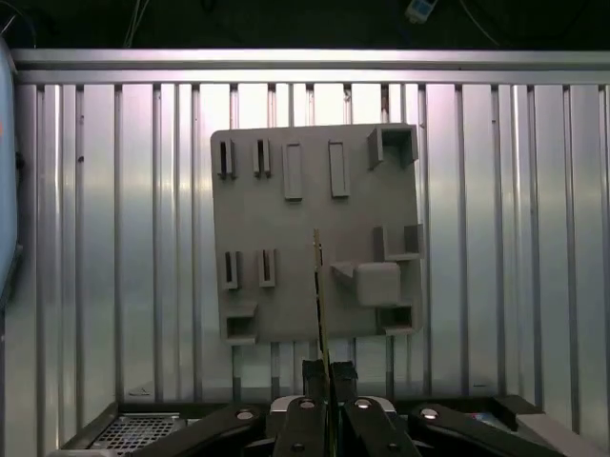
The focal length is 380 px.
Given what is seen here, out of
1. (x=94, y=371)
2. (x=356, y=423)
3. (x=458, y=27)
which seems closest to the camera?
(x=356, y=423)

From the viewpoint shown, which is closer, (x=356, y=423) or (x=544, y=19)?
(x=356, y=423)

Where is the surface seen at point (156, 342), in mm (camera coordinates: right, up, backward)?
(-152, -112, -385)

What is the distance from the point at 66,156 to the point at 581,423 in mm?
606

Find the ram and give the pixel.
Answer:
(319, 295)

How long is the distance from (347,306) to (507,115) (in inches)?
10.47

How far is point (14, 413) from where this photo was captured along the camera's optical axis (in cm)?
37.9

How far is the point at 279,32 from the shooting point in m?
1.232

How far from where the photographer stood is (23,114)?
1.260ft

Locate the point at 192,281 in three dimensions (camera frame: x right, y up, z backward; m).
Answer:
(-0.116, -0.050, -0.388)

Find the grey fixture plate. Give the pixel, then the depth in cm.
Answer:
(286, 237), 38.3 cm

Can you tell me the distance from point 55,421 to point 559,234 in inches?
22.07

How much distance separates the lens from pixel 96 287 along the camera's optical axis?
1.261 ft

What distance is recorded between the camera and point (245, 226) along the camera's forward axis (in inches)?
15.03

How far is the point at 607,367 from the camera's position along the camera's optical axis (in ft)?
1.295

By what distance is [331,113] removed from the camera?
39.6 cm

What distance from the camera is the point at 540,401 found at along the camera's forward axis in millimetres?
392

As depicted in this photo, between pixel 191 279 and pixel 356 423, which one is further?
pixel 191 279

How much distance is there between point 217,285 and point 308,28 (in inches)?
44.23
